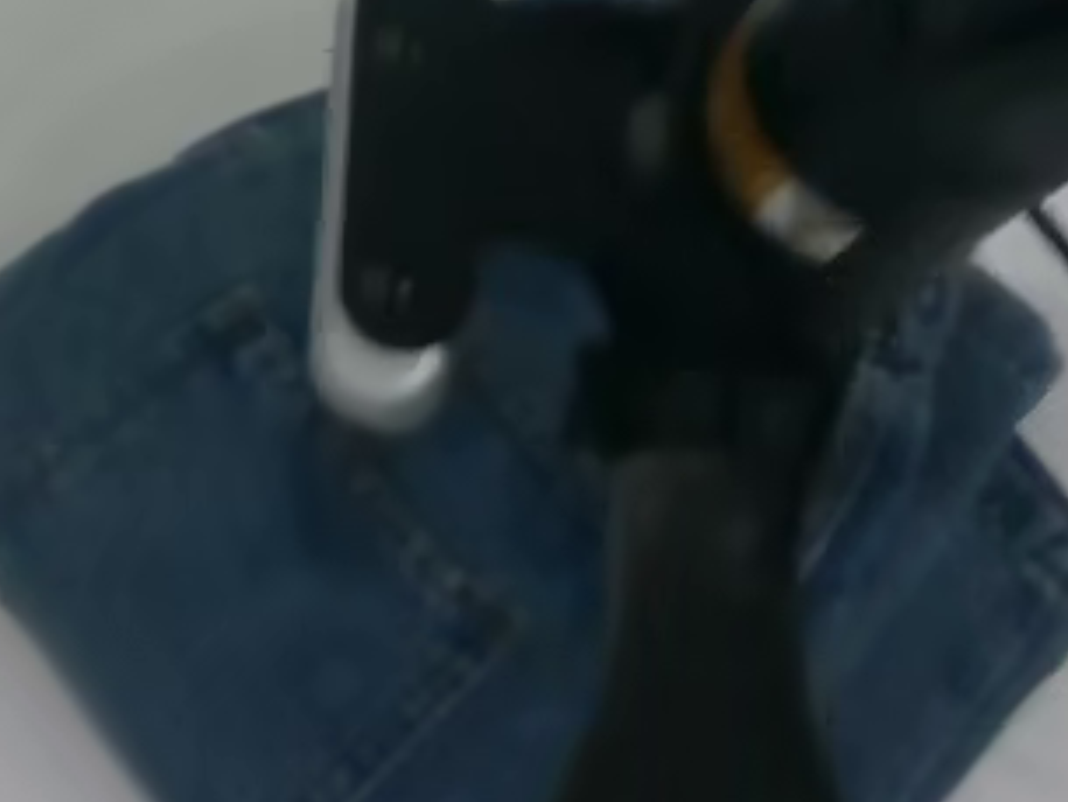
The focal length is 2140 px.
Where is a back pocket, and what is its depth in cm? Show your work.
Position in the image: (211, 555)
Edges: (96, 417), (378, 774)
Span in pixels = sqrt((378 - 96)^2 + (774 - 417)^2) = 455 px
Actual span ≈ 11.5 cm
Distance = focal length * actual span / span in pixels = 2140 * 11.5 / 455 = 54.1 cm
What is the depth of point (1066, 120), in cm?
31.5
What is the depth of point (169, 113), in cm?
64.3
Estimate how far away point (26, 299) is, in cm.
58.0
